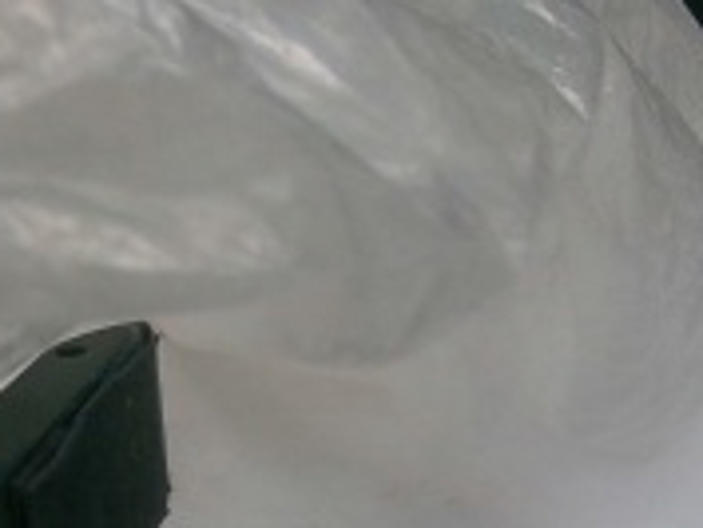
Question: how far away is the spot at pixel <176, 506> from the camera in this shot
Answer: About 0.183 m

Question: how far away is the spot at pixel <609, 470> from the camera in this shot
Answer: About 0.209 m

Question: how far away is the spot at pixel <514, 430> from the camera in this shot
Answer: About 0.215 m

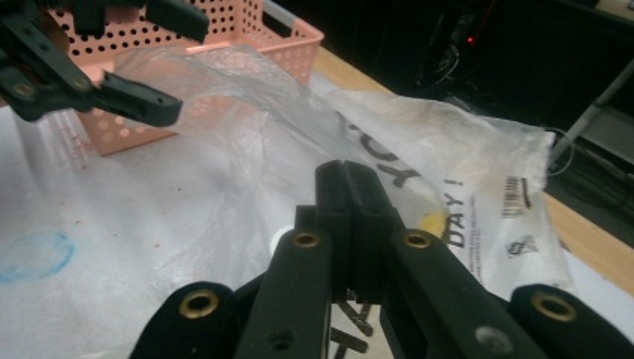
Question: how far away is the spot at pixel <235, 241> from the camera in this shot
Answer: About 0.277 m

Question: how far away is the spot at pixel <307, 246> from the camera in this shot
Answer: About 0.071 m

Question: how far away is the spot at pixel <583, 57> from the camera in this shot
Answer: About 1.268 m

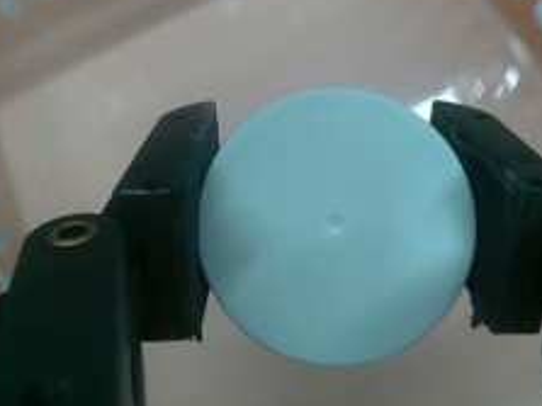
Question: how far away is the spot at pixel <516, 373> from the camera in this shot
Answer: About 0.155 m

Question: how far away is the spot at pixel <392, 54> from the camera in this shot
Answer: About 0.193 m

Question: how far away is the spot at pixel <176, 154> from the camera in this shot
Answer: About 0.087 m

